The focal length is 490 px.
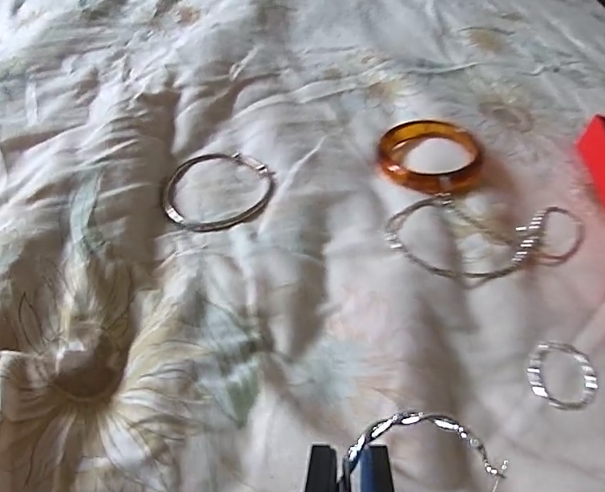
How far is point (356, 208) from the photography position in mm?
306

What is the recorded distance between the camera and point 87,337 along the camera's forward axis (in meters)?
0.222

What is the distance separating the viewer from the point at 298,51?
446 millimetres

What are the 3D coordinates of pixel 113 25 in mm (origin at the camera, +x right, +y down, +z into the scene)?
(-208, -246, 473)

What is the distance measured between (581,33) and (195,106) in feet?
2.325

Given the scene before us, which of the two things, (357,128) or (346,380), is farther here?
(357,128)

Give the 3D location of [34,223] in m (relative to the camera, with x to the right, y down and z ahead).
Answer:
(-0.151, -0.018, 0.249)

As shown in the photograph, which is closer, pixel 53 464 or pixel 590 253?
pixel 53 464

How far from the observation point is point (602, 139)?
334 mm

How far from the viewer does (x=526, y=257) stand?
0.293 meters

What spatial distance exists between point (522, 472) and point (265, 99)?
0.313m

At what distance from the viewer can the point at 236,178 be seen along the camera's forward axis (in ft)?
1.039

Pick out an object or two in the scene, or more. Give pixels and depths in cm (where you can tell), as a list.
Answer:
- twisted silver hoop earring (421,473)
- flowered bedspread (37,288): 23.0 cm

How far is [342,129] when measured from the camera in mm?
365

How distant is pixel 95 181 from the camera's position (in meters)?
0.280

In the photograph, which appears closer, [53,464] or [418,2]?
[53,464]

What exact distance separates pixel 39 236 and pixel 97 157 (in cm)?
7.1

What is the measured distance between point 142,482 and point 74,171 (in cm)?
19.2
